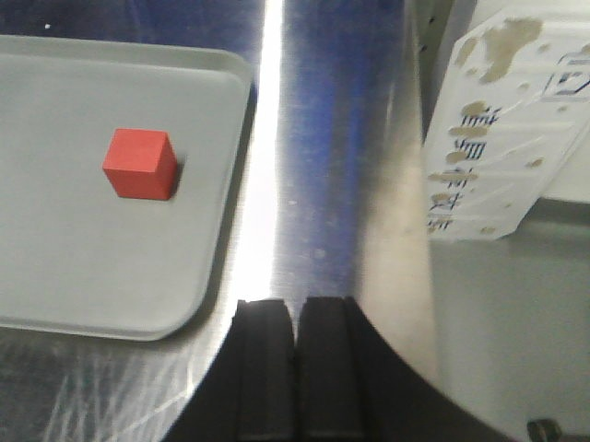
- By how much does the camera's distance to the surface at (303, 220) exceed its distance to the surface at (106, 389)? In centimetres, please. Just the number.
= 5.6
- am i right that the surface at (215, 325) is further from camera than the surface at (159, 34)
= no
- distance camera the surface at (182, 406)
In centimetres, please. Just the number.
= 26.4
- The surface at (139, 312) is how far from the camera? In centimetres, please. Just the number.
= 28.3
